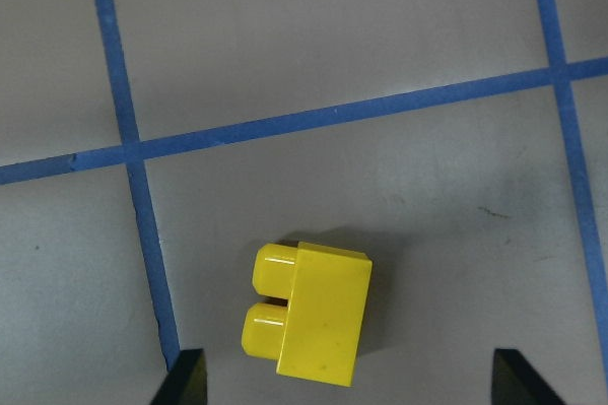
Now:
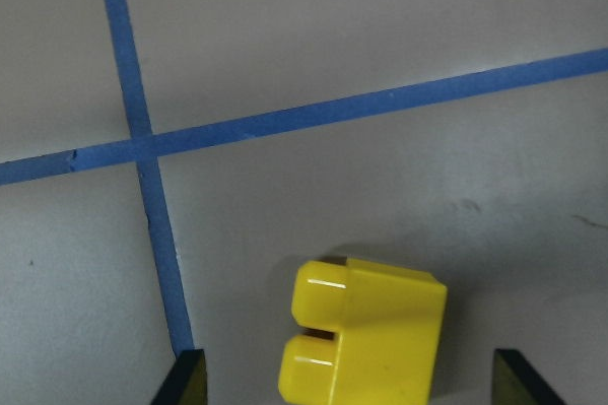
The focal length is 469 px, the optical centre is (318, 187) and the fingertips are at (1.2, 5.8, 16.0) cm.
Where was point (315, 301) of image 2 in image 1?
[270, 275]
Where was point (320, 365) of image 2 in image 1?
[273, 325]
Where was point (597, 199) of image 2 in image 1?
[497, 194]
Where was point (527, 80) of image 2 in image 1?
[443, 100]
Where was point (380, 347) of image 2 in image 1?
[321, 308]
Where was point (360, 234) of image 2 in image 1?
[310, 222]
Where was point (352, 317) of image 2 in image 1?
[299, 286]
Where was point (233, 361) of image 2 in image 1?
[206, 324]
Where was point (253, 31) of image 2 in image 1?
[224, 56]
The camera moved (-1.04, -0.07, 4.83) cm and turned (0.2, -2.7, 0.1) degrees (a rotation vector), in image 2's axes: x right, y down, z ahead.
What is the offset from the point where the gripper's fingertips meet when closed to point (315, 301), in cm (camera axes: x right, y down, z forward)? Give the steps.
Match in image 1: (270, 275)
Lens distortion: small
Corrected for the turn = (270, 275) rotated by (-0.2, 2.7, -0.1) degrees = (292, 276)
Shift in y = 276 − 301 = -25 px
Pixels from centre = 276 − 187 = 89 px
Depth = (focal length × move down − pixels from centre × move ahead) ÷ shift = (469 × (-0.07) − 89 × 4.83) ÷ (-25) = (-32.83 − 429.87) ÷ (-25) = -462.7 ÷ (-25) = 18.5 cm
Right of the camera = (x − centre x) × depth ÷ focal length = (315 − 318) × 18.5 ÷ 469 = -0.1 cm
Down from the camera = (y − centre y) × depth ÷ focal length = (301 − 187) × 18.5 ÷ 469 = 4.5 cm
From the fingertips = (right, down, depth) − fingertips = (-0.1, 4.5, 18.5) − (1.2, 5.8, 16.0) = (-1.3, -1.3, 2.5) cm
Would the fingertips close on that exact spot? no
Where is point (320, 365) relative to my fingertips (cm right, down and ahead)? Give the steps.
Match in image 1: (273, 325)
Lens distortion: small
Corrected for the turn = (273, 325) rotated by (-0.2, 2.7, -0.1) degrees = (295, 326)
Shift in y = 326 − 365 = -39 px
Pixels from centre = 326 − 187 = 139 px
Depth = (focal length × move down − pixels from centre × move ahead) ÷ shift = (469 × (-0.07) − 139 × 4.83) ÷ (-39) = (-32.83 − 671.37) ÷ (-39) = -704.2 ÷ (-39) = 18.1 cm
Right of the camera = (x − centre x) × depth ÷ focal length = (320 − 318) × 18.1 ÷ 469 = 0.1 cm
Down from the camera = (y − centre y) × depth ÷ focal length = (365 − 187) × 18.1 ÷ 469 = 6.9 cm
From the fingertips = (right, down, depth) − fingertips = (0.1, 6.9, 18.1) − (1.2, 5.8, 16.0) = (-1.1, 1.1, 2.1) cm
Would the fingertips close on that exact spot? no
